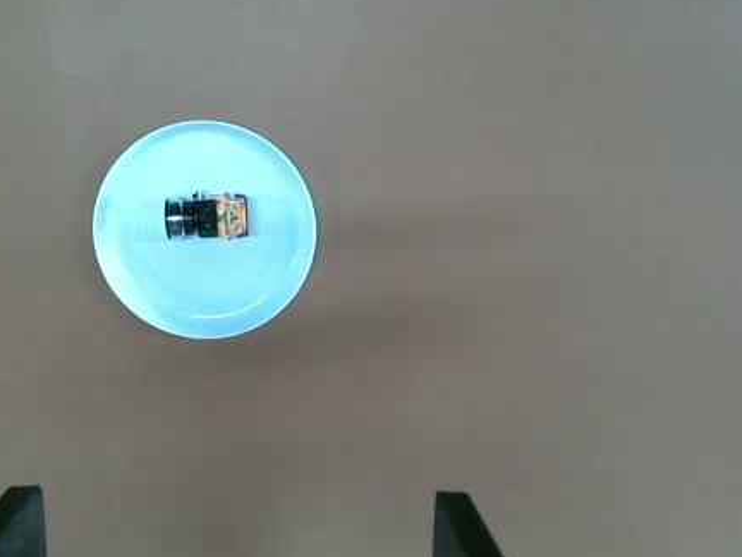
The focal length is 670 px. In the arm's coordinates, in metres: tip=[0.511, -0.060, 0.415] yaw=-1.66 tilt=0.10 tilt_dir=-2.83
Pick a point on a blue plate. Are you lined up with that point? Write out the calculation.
Blue plate: pixel (203, 287)
Where the gripper would land: (252, 235)
Error right in the image ≈ -0.044 m
Error up in the image ≈ -0.047 m
Image right, in the arm's axes = (cos(yaw), sin(yaw)) = (cos(-1.66), sin(-1.66)) = (-0.089, -0.996)
Image up, in the arm's axes = (-sin(yaw), cos(yaw)) = (0.996, -0.089)
Move = error right * image right + error up * image up = -0.044 * (-0.089, -0.996) + (-0.047) * (0.996, -0.089) = (-0.043, 0.048) m
Goal = tip + move = (0.511, -0.060) + (-0.043, 0.048) = (0.468, -0.012) m
Distance to move = sqrt((-0.043)^2 + 0.048^2) = 0.064 m
Lined up (within 0.02 m)? 0.064 >= 0.02, so no
